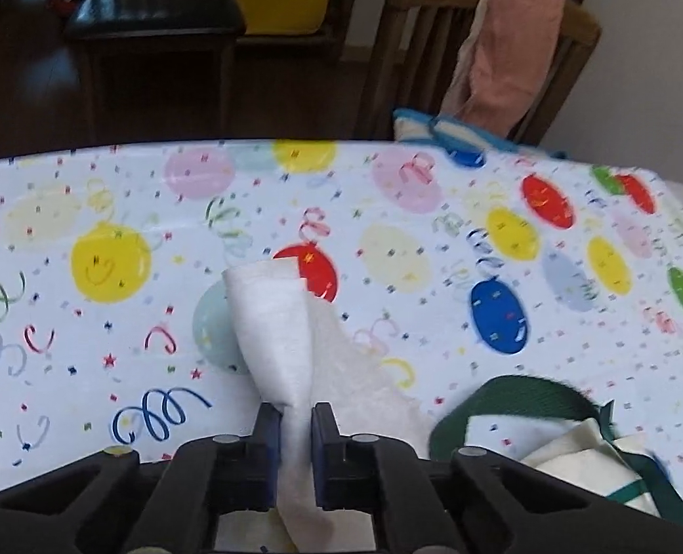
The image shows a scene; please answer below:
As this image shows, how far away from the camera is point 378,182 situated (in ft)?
0.976

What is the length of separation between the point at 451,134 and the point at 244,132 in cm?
84.2

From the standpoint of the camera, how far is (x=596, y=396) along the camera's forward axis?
24.2 centimetres

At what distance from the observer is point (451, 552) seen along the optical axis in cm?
6.1

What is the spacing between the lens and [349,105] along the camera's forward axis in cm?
163.6

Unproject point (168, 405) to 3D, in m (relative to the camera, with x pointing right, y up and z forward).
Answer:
(-0.070, -0.053, 0.189)

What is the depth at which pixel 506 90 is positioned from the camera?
78.3cm

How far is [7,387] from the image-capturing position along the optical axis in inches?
6.82

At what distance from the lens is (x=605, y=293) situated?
292mm

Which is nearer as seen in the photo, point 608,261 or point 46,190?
point 46,190

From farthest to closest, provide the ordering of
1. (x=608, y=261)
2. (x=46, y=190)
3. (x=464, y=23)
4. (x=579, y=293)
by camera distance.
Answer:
(x=464, y=23) → (x=608, y=261) → (x=579, y=293) → (x=46, y=190)

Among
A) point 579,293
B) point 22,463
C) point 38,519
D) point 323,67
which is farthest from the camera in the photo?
point 323,67

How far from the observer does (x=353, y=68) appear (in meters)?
1.793

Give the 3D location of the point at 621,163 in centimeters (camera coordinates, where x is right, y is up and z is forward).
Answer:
(50.6, 20.6, 76.7)

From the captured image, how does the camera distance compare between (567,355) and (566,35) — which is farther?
(566,35)

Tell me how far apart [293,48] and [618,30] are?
1337mm

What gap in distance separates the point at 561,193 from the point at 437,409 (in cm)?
21.4

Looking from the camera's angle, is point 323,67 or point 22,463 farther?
point 323,67

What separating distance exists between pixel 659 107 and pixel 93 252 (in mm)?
840

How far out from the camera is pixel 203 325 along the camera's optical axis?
0.706 ft

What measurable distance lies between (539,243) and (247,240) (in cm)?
18.4

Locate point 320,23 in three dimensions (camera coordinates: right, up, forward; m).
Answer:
(-0.056, 0.888, 1.569)

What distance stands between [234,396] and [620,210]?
1.084 feet
